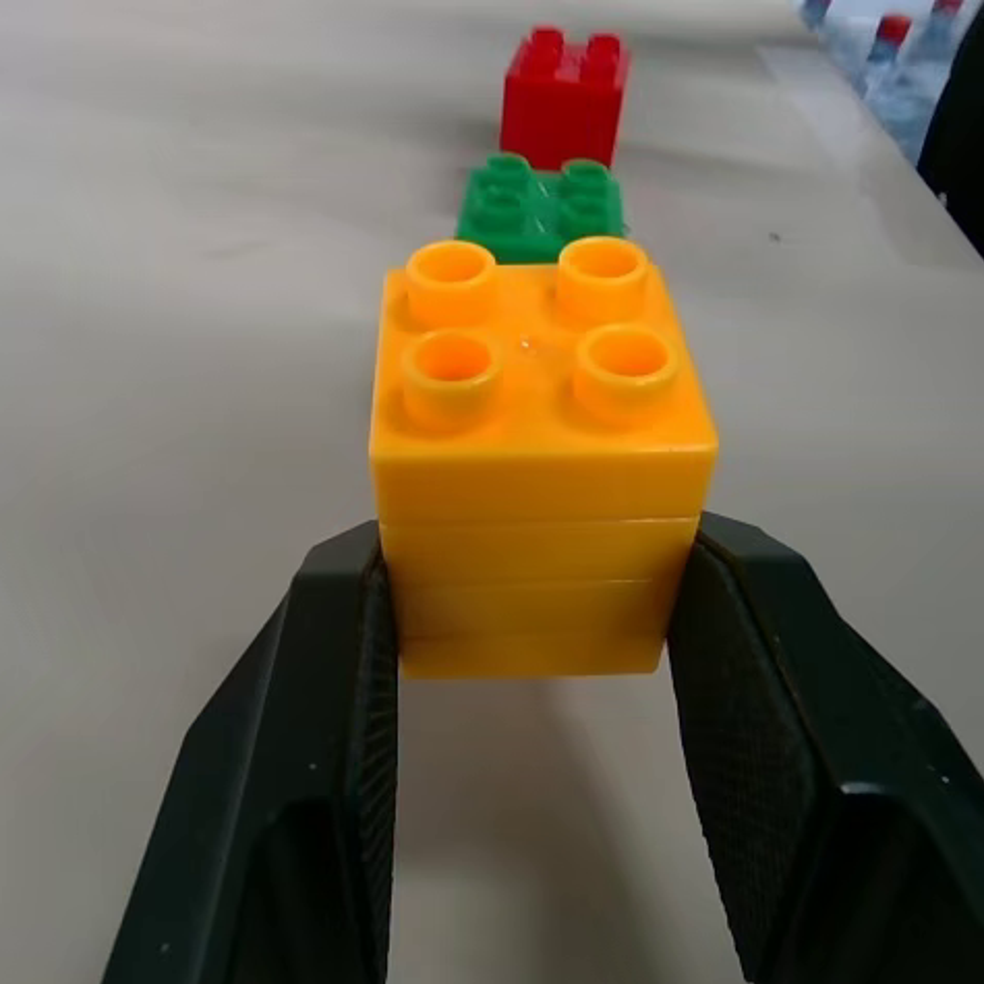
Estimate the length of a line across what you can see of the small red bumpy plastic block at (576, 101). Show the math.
Real size ≈ 3.2 cm
Edges: (504, 93), (621, 107)
Size in the image = √((621 - 504)² + (107 - 93)²) = 118 px
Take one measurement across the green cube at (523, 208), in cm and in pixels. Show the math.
Real size ≈ 3.2 cm
Edges: (462, 208), (620, 208)
Size in the image = 620 - 462 = 158 px
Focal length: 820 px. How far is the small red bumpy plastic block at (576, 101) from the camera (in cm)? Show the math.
Depth = focal length × real size / size in the image = 820 × 3.2 / 118 = 22.2 cm
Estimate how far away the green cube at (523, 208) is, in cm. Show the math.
Depth = focal length × real size / size in the image = 820 × 3.2 / 158 = 16.6 cm
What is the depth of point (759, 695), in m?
0.067
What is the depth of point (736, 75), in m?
0.351
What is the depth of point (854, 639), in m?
0.070
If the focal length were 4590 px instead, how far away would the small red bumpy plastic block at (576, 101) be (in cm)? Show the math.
Depth = focal length × real size / size in the image = 4590 × 3.2 / 118 = 124.5 cm
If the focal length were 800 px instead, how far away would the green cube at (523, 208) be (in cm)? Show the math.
Depth = focal length × real size / size in the image = 800 × 3.2 / 158 = 16.2 cm
